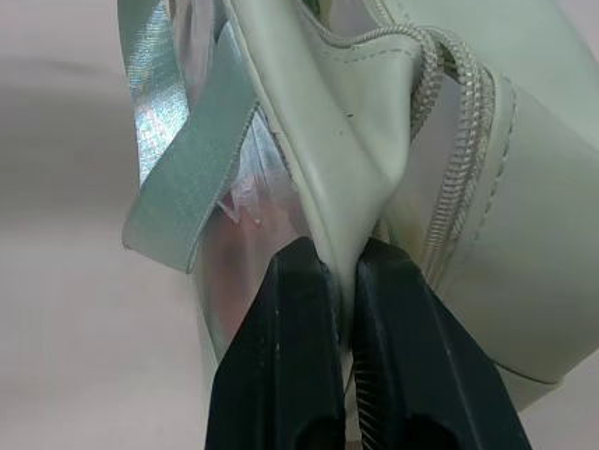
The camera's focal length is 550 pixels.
range to the pouch end fabric at <348, 189>: 81 mm.
the pouch end fabric at <348, 189> to pixel <493, 392> dist: 33 mm.
pixel <131, 60> z distance from camera: 198 mm.
farther from camera (pixel <312, 336> vs pixel <589, 150>): Pixel <589, 150>.
sensor-to-pixel <408, 92> distance: 86 mm.
